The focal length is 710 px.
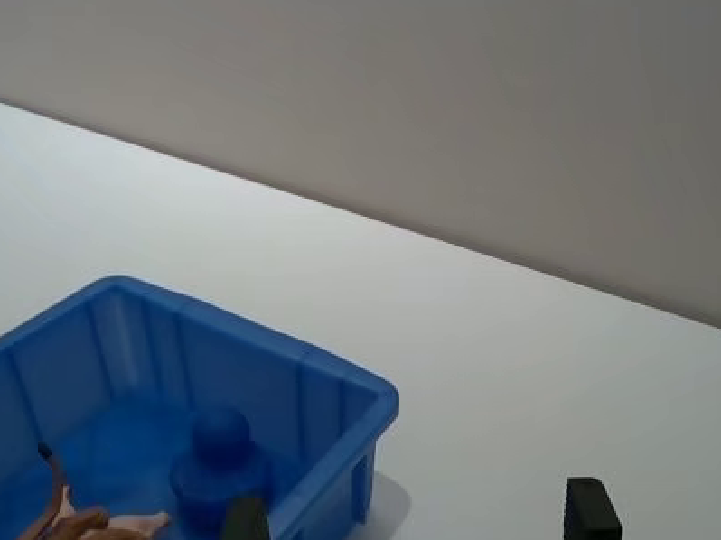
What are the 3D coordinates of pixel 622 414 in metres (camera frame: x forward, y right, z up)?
(0.398, 0.151, -0.083)

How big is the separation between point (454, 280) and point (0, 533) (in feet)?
1.056

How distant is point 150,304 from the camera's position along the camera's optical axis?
364mm

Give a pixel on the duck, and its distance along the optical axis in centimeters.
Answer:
(221,463), 32.5 centimeters

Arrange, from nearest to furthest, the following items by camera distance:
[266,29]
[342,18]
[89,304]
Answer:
[89,304], [342,18], [266,29]

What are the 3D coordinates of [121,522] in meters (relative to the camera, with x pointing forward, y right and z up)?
(0.307, -0.104, -0.111)

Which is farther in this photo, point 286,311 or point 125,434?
point 286,311

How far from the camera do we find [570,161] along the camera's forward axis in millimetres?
488

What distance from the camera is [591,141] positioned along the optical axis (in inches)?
18.64

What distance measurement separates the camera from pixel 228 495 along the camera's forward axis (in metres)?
0.316

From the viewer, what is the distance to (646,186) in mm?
466

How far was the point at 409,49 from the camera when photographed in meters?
0.516

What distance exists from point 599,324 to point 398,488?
0.659 ft

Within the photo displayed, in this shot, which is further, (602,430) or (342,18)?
(342,18)

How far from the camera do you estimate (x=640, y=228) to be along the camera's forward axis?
1.576ft

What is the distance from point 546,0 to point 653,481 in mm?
297

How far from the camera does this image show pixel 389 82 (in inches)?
21.08

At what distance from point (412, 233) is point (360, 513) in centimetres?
28.6
